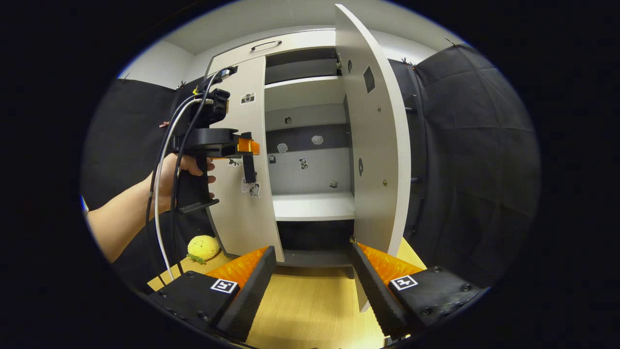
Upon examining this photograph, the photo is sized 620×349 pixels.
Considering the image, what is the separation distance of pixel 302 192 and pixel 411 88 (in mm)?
1045

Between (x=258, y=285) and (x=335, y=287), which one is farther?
(x=335, y=287)

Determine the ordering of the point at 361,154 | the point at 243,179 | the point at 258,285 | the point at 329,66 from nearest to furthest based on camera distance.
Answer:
1. the point at 258,285
2. the point at 361,154
3. the point at 243,179
4. the point at 329,66

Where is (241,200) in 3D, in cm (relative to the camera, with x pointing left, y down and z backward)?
(19.7, 7.2, -40.8)

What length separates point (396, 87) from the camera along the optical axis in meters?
0.111

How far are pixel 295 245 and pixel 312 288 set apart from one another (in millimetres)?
207

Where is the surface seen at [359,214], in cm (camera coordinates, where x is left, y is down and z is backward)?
(-10.8, 9.0, -32.5)

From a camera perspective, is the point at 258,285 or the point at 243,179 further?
the point at 243,179

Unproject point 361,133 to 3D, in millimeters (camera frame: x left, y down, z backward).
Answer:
(-91, -92, -259)

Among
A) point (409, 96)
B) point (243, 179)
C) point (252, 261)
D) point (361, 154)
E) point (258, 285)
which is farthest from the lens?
point (409, 96)

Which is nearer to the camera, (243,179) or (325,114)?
(243,179)

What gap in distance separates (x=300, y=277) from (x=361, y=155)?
0.541m

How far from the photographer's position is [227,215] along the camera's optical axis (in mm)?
426

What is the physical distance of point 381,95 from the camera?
0.132 metres

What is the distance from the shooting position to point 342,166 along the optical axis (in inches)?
25.11

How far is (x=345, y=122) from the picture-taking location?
23.69 inches

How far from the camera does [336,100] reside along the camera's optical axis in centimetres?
55.0

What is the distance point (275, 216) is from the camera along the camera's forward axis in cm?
43.2

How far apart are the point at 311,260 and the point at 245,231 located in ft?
0.816

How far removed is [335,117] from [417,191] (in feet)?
2.408

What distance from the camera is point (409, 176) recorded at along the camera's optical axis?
4.93 inches

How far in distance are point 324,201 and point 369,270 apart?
44.9 cm

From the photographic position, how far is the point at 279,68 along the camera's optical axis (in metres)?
0.475
